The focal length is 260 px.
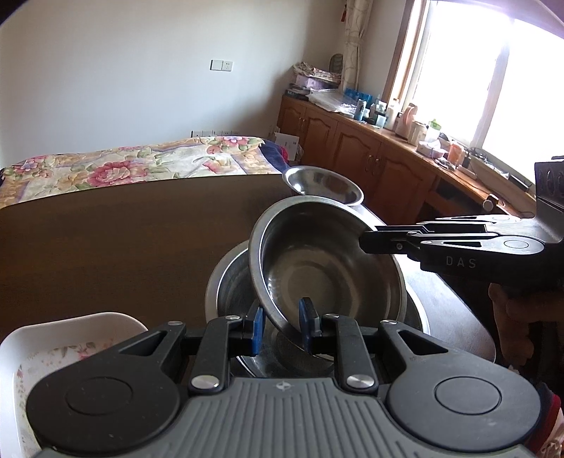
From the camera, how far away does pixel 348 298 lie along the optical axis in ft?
0.665

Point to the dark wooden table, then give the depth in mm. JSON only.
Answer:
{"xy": [106, 247], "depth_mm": 252}

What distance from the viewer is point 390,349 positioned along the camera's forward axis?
78 mm

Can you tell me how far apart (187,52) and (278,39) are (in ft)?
2.476

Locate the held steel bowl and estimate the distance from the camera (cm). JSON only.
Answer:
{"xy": [328, 268], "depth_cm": 21.1}

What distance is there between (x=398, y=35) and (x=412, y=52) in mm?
163

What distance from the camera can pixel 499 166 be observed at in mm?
1139

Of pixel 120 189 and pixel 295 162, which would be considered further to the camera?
pixel 295 162

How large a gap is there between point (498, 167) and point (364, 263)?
1605 mm

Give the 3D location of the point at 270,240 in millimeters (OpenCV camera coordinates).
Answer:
(-10, -3, 183)

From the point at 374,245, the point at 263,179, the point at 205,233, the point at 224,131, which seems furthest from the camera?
the point at 224,131

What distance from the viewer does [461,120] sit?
1299 mm

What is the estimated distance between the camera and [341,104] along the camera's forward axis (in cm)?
161.7

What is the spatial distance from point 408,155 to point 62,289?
143.0 cm

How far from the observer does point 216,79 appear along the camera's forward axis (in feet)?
5.585

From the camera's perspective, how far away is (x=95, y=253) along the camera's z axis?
0.239 meters

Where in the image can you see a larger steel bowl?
[229, 289]

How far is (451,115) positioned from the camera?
1356mm

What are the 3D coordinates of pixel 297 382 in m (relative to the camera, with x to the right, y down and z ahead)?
(0.003, 0.035, 0.061)

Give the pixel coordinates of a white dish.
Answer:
[53,345]

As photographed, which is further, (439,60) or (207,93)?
(207,93)
